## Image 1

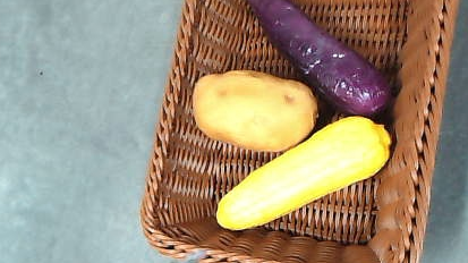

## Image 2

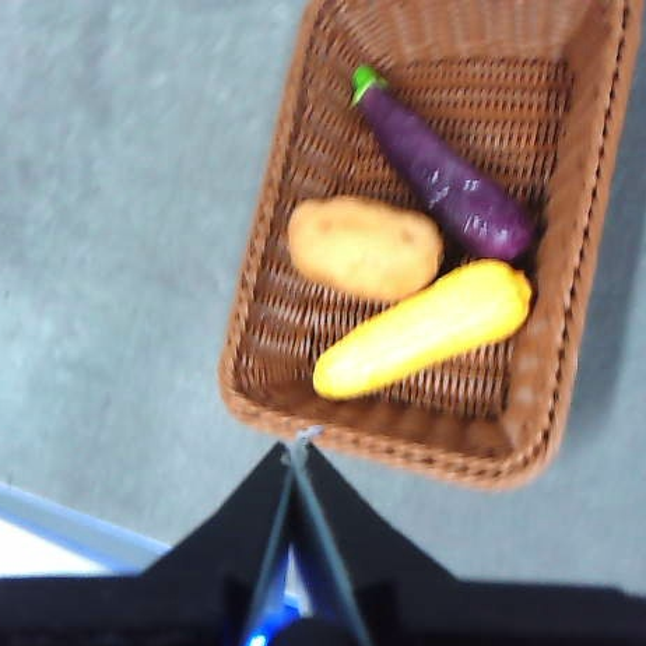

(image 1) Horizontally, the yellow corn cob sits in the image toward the right.
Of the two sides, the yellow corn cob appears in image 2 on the right.
